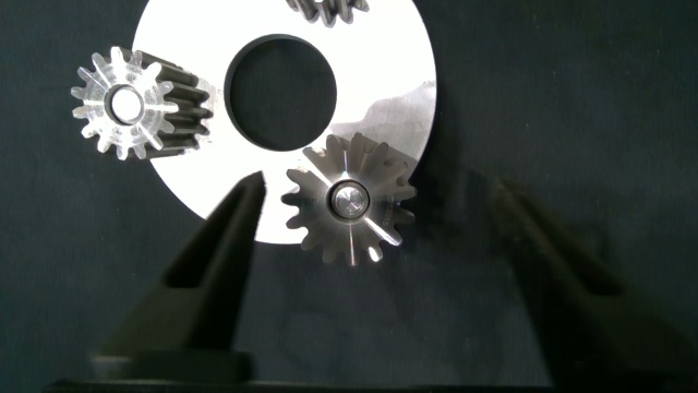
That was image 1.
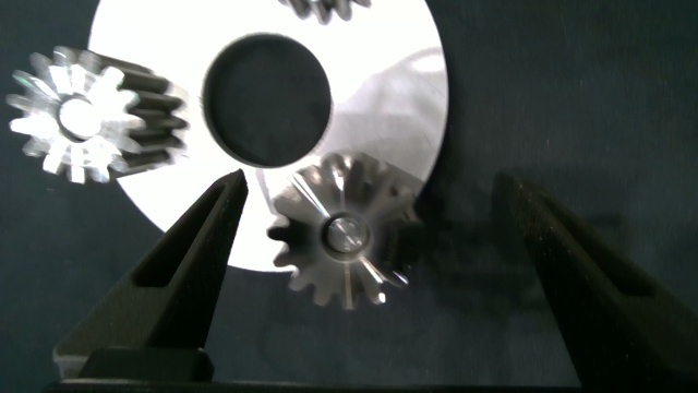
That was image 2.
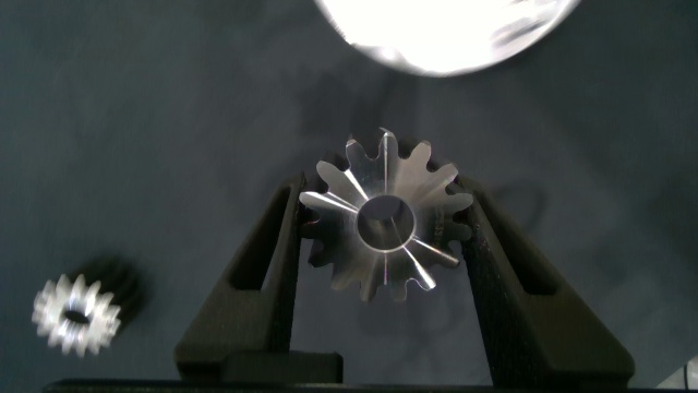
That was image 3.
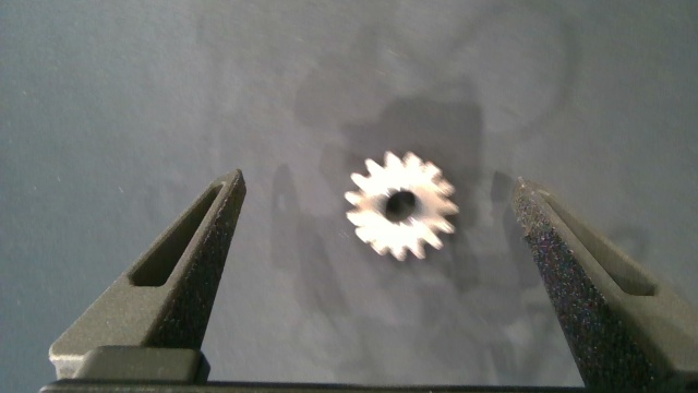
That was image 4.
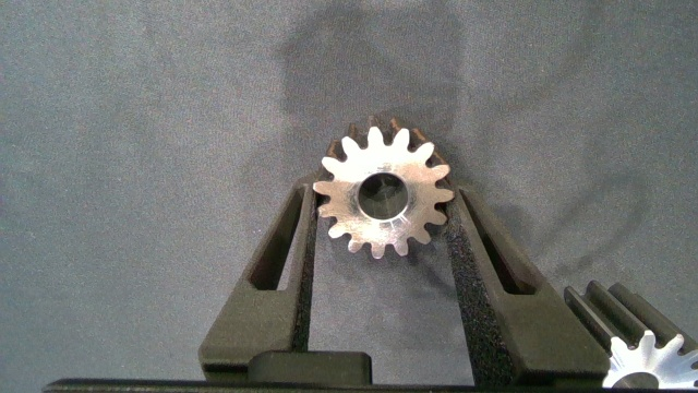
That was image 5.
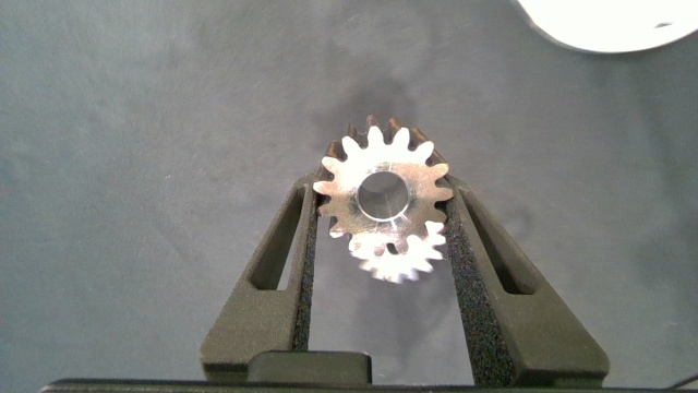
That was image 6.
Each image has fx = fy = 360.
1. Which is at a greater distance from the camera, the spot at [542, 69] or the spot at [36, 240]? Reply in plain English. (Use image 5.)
The spot at [36, 240] is more distant.
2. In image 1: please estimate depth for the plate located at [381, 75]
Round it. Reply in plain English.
I'd estimate 15cm.
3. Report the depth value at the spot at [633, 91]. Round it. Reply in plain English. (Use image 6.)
It's roughly 21cm from the lens.
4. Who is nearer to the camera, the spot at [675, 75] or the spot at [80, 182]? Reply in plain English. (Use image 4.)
The spot at [675, 75] is in front.
